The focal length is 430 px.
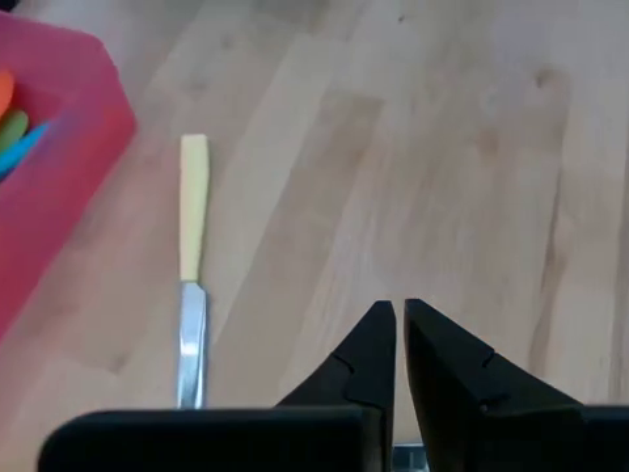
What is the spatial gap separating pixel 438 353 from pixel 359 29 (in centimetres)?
35.6

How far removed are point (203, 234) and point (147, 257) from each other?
0.039m

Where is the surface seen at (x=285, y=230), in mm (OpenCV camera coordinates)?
(-19, -4, 295)

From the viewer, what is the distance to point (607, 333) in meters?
0.246

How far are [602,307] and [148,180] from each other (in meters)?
0.322

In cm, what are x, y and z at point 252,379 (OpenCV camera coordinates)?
(-3.7, 8.6, 25.6)

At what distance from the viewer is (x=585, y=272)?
10.37 inches

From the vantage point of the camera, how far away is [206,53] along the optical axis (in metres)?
0.369

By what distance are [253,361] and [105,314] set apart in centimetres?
10.1

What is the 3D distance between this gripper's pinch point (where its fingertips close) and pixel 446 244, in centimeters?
18.6

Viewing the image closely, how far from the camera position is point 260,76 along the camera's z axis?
1.159 ft

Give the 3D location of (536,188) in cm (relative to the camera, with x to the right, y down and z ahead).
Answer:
(16.0, -3.5, 29.1)

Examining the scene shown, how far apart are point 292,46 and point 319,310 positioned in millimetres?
229

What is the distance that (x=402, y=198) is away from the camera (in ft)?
0.975

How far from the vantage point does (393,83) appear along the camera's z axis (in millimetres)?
340

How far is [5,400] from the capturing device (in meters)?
0.264

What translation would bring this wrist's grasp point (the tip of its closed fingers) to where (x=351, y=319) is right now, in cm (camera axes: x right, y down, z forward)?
(0.3, 3.2, 15.8)

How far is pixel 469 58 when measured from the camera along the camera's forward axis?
1.132ft

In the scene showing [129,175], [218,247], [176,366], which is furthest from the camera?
[129,175]

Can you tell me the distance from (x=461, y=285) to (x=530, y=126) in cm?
14.4

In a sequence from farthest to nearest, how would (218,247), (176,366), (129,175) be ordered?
1. (129,175)
2. (218,247)
3. (176,366)

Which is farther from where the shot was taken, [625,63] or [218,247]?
[625,63]

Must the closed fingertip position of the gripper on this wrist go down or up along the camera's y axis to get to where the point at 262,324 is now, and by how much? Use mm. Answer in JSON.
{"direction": "down", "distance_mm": 35}

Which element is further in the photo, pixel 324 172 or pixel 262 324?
pixel 324 172

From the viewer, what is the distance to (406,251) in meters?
0.281

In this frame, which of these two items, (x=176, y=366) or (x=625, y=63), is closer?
(x=176, y=366)

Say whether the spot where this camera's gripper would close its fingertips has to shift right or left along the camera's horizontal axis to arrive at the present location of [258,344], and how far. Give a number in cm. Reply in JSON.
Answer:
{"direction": "left", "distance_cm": 5.4}
